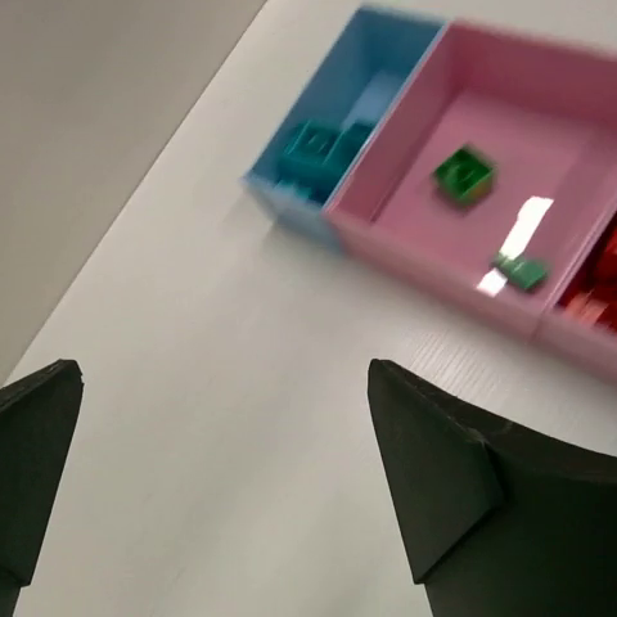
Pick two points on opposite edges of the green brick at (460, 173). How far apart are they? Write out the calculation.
True size ≈ 4.0 cm
Endpoints: (446, 159), (484, 197)
Size in pixels = √((484 - 446)² + (197 - 159)²) = 54 px
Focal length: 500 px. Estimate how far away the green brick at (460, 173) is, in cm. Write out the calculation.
Distance = focal length · true size / size in pixels = 500 · 4.0 / 54 = 37.0 cm
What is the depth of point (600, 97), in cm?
33.2
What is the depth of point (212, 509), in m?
0.39
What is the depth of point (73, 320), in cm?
50.9
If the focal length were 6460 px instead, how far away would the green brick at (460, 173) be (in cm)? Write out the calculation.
Distance = focal length · true size / size in pixels = 6460 · 4.0 / 54 = 478.5 cm
